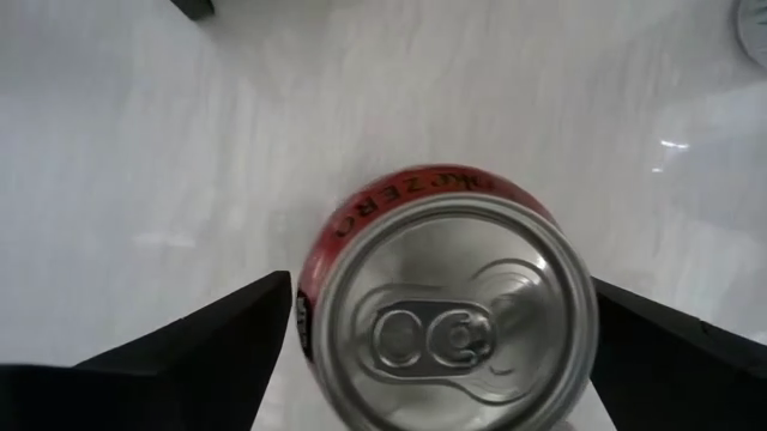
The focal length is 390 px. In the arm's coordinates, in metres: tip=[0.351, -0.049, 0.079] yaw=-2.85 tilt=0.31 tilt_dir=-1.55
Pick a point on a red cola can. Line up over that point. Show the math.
Red cola can: pixel (450, 298)
Where the gripper would land: (422, 286)
Gap right in the image ≈ 0.000 m
Gap up in the image ≈ 0.004 m
Image right, in the arm's axes = (cos(yaw), sin(yaw)) = (cos(-2.85), sin(-2.85)) = (-0.958, -0.287)
Image up, in the arm's axes = (-sin(yaw), cos(yaw)) = (0.287, -0.958)
Move = gap right × image right + gap up × image up = 0.000 × (-0.958, -0.287) + 0.004 × (0.287, -0.958) = (0.001, -0.004) m
Goal = tip + move = (0.351, -0.049) + (0.001, -0.004) = (0.352, -0.053) m
Distance to move = √(0.001² + (-0.004)²) = 0.004 m
Already lined up (within 0.02 m)? 0.004 < 0.02, so yes
